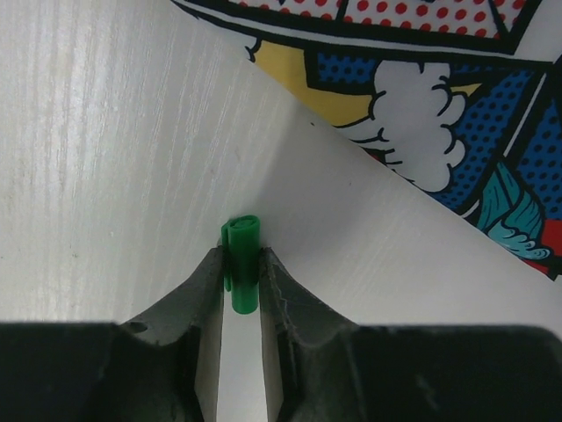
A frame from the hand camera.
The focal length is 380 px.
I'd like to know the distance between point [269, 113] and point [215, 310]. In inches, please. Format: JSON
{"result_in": 2.5}

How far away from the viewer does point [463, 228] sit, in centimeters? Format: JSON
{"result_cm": 14.9}

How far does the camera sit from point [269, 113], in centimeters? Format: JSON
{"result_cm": 12.4}

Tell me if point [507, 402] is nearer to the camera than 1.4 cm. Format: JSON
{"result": false}

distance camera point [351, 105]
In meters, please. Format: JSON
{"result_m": 0.107}

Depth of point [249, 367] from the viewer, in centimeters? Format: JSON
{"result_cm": 18.1}

